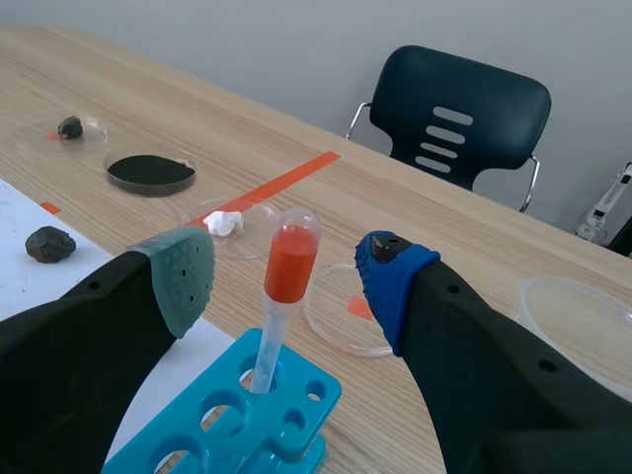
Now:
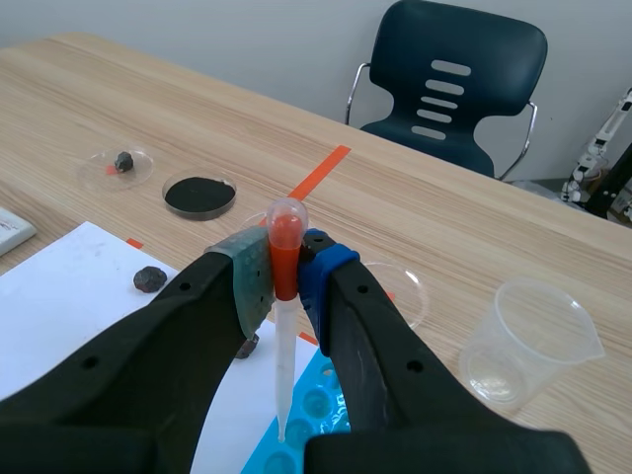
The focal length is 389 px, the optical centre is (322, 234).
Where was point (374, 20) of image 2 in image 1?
[378, 63]
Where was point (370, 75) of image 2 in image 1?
[370, 115]
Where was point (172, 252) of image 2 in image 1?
[95, 223]
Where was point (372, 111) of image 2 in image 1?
hidden
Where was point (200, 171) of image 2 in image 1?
[159, 150]
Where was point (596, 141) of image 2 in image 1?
[595, 212]
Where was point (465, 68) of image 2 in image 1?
[467, 118]
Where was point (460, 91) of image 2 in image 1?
[461, 140]
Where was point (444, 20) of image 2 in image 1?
[449, 68]
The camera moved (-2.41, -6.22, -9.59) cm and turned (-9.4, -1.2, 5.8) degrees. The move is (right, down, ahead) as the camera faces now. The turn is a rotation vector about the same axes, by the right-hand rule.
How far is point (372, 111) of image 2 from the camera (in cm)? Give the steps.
Match in image 1: hidden, so can't triangulate
Estimated depth ≈ 141.5 cm
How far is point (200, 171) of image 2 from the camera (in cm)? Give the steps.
Match in image 1: (159, 150)
Lens distortion: small
With the camera's turn undone = (159, 150) rotated by (9.4, 1.2, -5.8) degrees = (150, 99)
Shift in y = 99 - 171 = -72 px
Pixels from centre = 99 - 234 = -135 px
Depth = (focal length × move down - pixels from centre × move ahead) / shift = (389 × (-6.22) - (-135) × (-9.59)) / (-72) = (-2419.58 - 1294.65) / (-72) = -3714.23 / (-72) = 51.6 cm
